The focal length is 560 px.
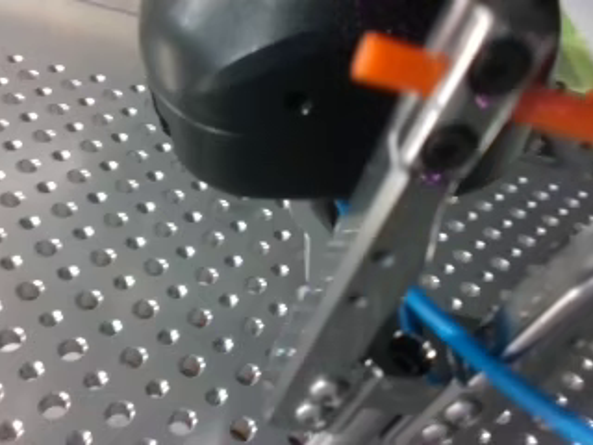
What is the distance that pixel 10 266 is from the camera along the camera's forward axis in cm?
20.3

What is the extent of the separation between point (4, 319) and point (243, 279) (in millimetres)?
87

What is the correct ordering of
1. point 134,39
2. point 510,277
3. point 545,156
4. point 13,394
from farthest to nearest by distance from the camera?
1. point 545,156
2. point 134,39
3. point 510,277
4. point 13,394

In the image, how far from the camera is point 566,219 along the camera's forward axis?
315 mm

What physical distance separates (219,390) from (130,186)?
0.334 feet

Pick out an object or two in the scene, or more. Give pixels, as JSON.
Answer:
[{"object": "blue cable", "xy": [482, 366]}]

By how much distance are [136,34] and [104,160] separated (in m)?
0.106

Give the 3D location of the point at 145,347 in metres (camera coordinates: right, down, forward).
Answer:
(-0.053, 0.044, 0.195)

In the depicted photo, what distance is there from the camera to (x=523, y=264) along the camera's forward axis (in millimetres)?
281

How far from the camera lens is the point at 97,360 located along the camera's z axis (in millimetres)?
188

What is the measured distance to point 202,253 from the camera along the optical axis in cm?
23.0

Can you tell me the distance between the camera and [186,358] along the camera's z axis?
0.648ft

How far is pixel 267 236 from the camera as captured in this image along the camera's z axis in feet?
0.806

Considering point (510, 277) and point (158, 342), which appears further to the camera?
point (510, 277)

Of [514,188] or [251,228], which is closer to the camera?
[251,228]

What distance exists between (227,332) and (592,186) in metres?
0.254

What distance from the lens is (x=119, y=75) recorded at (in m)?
0.292

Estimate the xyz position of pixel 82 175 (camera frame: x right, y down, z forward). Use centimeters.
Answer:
(-9.2, -2.0, 24.3)
